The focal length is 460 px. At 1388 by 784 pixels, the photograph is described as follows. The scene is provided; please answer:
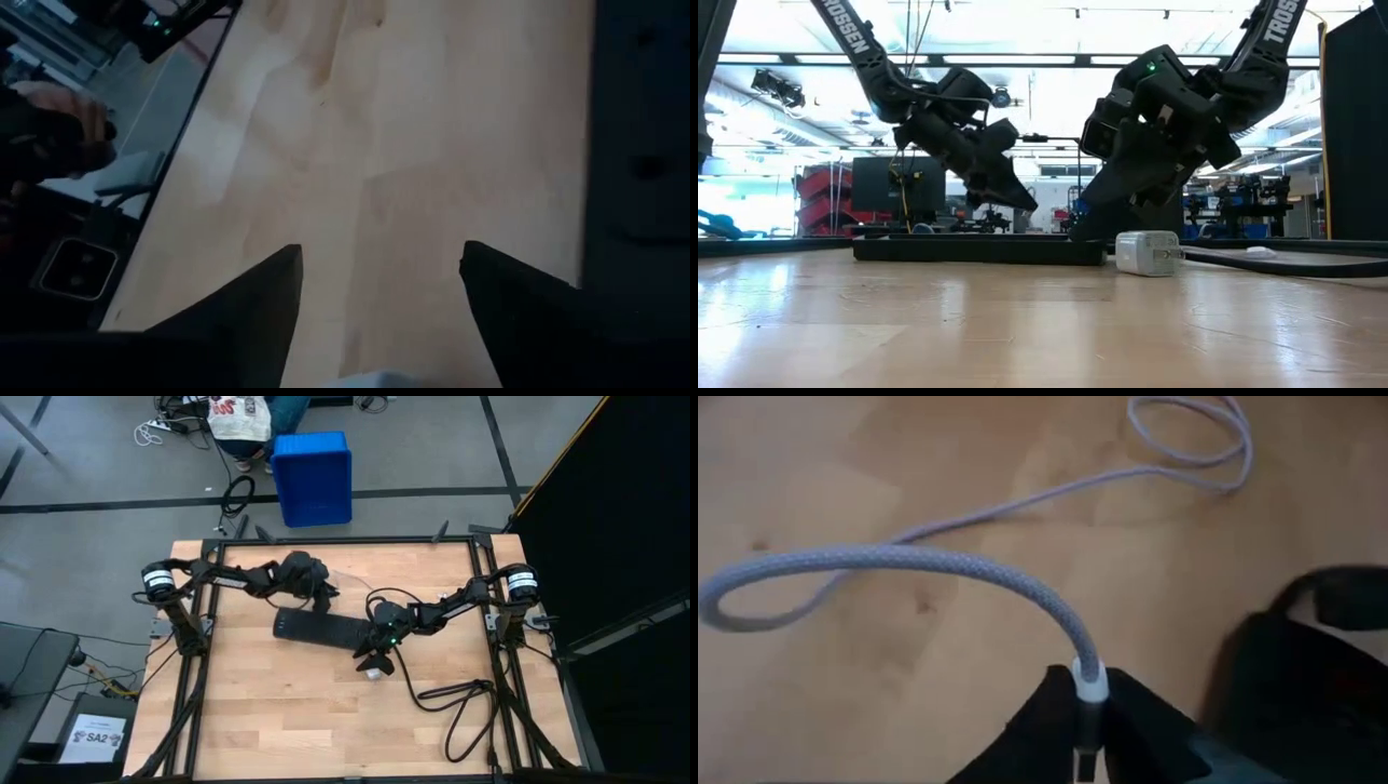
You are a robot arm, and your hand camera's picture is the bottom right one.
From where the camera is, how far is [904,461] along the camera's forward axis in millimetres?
240

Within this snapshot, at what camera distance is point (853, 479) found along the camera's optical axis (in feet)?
0.74

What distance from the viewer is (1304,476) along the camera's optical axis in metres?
0.31

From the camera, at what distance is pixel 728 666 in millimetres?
160

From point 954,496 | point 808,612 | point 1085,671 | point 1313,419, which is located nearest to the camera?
point 1085,671

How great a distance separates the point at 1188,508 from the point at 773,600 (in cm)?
21.7

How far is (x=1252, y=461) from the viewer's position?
12.21 inches

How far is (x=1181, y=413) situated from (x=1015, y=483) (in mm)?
154

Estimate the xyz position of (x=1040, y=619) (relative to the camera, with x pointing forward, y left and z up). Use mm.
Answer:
(201, 1, -13)

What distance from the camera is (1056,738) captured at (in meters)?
0.07

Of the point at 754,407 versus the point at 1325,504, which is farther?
the point at 1325,504

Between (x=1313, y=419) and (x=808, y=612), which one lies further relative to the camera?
(x=1313, y=419)

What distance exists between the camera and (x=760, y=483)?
0.21 meters

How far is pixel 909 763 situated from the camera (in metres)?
0.15

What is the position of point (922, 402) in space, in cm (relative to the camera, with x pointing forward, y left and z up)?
(27.3, 7.1, 11.1)

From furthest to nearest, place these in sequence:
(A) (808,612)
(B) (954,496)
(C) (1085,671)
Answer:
(B) (954,496)
(A) (808,612)
(C) (1085,671)

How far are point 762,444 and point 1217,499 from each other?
252 millimetres

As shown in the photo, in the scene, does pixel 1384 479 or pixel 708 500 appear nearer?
pixel 708 500

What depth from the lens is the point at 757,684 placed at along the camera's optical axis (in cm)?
15.8

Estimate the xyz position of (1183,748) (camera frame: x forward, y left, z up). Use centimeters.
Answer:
(6.6, -2.0, -2.3)

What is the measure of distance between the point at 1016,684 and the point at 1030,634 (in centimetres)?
2.5

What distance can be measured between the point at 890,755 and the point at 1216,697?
13.5 cm

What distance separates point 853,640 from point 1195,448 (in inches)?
9.65
